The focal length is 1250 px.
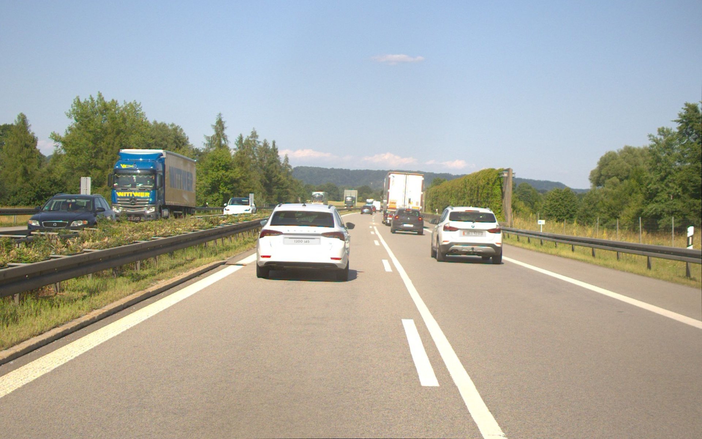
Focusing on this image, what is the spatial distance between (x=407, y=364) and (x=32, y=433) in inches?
179

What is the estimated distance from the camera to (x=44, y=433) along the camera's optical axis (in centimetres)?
806

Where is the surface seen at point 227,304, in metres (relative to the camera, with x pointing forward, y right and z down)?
(17.82, -1.72, 1.26)

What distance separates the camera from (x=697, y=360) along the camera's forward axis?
12484mm

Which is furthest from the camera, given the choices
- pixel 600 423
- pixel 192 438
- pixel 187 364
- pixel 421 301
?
pixel 421 301

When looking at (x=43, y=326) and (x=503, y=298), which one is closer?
(x=43, y=326)

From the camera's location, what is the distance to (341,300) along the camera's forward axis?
1901 cm

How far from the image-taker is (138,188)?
68.6 m

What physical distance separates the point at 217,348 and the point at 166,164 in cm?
5702

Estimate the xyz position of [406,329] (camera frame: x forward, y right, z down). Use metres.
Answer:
(14.88, 0.69, 1.35)

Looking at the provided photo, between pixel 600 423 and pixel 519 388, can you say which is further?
pixel 519 388

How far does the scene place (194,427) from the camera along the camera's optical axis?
833 cm

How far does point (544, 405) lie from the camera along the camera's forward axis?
9.46 meters

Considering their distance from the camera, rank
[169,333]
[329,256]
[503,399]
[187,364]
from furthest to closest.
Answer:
1. [329,256]
2. [169,333]
3. [187,364]
4. [503,399]

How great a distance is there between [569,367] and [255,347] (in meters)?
3.21

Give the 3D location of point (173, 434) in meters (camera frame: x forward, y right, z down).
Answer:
(8.04, -1.13, 1.40)

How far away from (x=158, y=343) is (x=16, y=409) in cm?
419

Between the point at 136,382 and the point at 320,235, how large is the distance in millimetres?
11203

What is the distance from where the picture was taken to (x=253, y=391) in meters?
9.91

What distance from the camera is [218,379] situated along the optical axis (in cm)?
1058

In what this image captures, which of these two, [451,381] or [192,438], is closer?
[192,438]

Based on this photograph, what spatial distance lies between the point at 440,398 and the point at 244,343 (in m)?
3.98

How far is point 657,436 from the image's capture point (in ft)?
27.1
